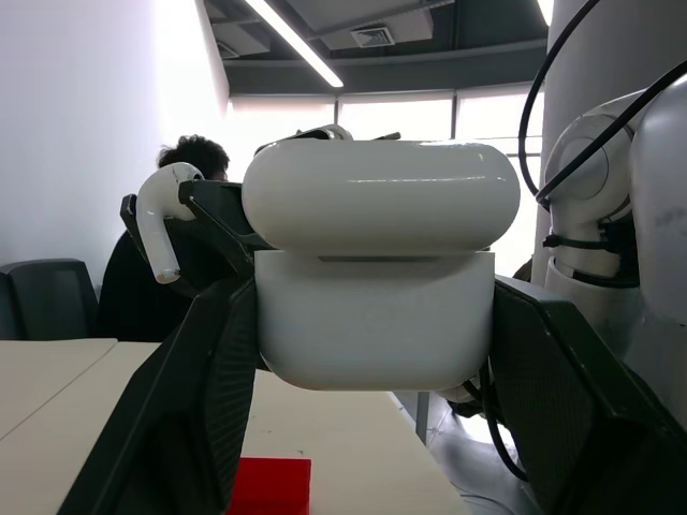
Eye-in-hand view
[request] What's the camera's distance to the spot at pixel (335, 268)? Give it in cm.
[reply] The depth is 8.4 centimeters.
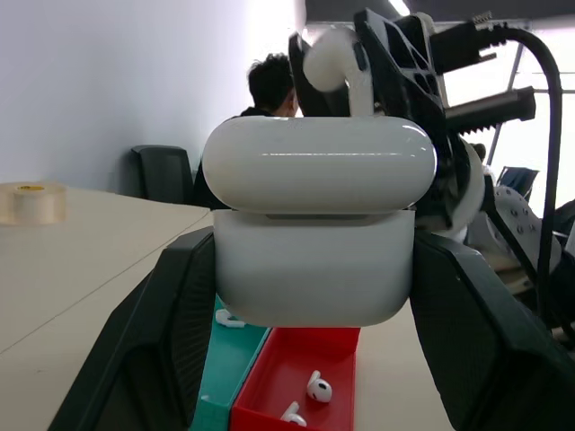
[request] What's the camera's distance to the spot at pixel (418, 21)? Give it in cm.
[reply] The depth is 15.3 centimeters.
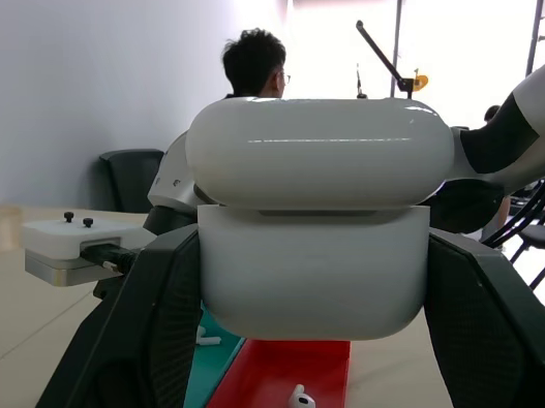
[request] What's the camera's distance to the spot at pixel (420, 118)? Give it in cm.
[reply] The depth is 7.8 centimeters.
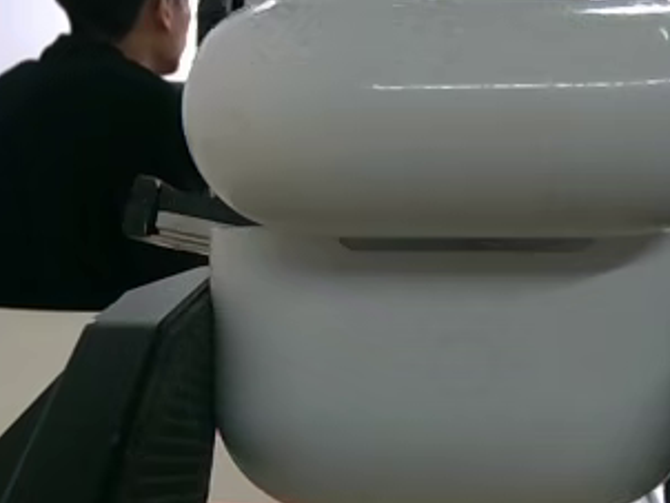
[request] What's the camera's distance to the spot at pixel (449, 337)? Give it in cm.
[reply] The depth is 8.5 centimeters.
